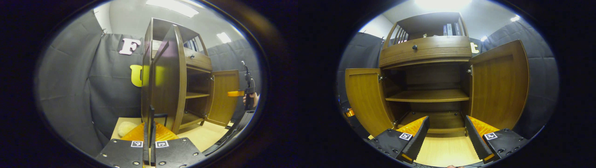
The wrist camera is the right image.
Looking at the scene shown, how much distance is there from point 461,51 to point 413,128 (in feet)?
1.198

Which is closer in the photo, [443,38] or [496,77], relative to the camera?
[496,77]

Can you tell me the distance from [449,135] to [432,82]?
52.9 cm

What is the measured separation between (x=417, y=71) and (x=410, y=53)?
13.90 inches

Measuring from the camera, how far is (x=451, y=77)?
67.7cm

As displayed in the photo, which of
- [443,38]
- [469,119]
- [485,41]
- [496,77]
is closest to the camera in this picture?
[469,119]

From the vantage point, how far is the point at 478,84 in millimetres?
298

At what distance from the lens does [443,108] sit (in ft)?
2.350

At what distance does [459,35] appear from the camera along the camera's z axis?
1.339ft

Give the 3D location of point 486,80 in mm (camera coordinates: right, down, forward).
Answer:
(137, -21, 235)

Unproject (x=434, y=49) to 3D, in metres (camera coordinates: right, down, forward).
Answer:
(-0.059, -0.192, 0.314)

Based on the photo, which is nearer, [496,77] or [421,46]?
[496,77]

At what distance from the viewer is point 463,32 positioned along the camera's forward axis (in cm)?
40.4

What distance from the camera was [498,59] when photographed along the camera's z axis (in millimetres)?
160

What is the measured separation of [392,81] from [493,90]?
2.018 feet

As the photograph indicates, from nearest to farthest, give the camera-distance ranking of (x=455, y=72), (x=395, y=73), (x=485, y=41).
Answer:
(x=395, y=73) < (x=455, y=72) < (x=485, y=41)

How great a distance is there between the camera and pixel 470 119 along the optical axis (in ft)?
0.402

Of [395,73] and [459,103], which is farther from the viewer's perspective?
[459,103]

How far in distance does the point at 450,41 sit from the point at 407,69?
519 millimetres

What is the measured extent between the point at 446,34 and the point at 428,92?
50.4 cm

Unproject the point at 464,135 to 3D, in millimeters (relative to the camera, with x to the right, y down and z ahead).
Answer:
(127, 426, 436)

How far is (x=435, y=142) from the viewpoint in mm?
377

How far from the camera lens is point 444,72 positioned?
0.667 m
